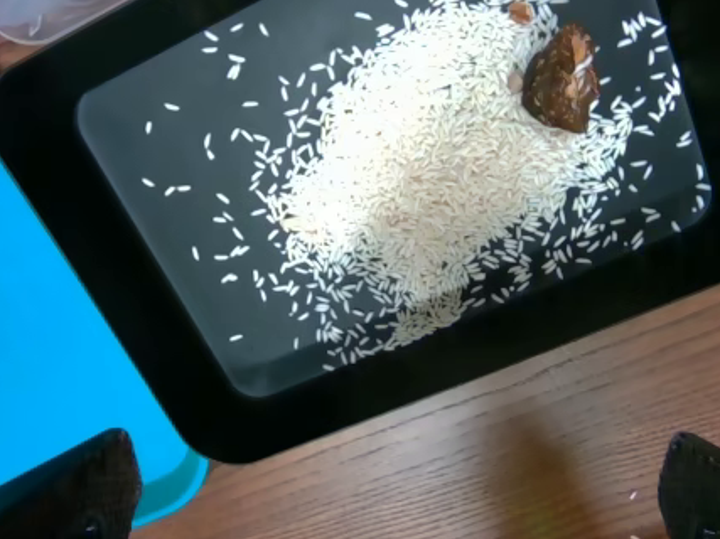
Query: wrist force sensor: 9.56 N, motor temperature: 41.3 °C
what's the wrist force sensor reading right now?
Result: 9.56 N
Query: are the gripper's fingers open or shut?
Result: they're open
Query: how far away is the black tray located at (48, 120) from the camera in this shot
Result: Its depth is about 23.4 centimeters.
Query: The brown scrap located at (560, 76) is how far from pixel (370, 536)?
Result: Estimated: 25.7 centimeters.
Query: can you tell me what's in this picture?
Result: a black tray with a pile of white rice grains and a shiny brown lump sits on a wooden surface, with something bright blue on the left and dark gripper fingers at the bottom corners.
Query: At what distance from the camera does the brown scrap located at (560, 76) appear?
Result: Approximately 19.6 centimeters.
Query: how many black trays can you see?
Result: there's one black tray.
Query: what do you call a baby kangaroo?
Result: a joey
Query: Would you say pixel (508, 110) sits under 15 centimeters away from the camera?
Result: No.
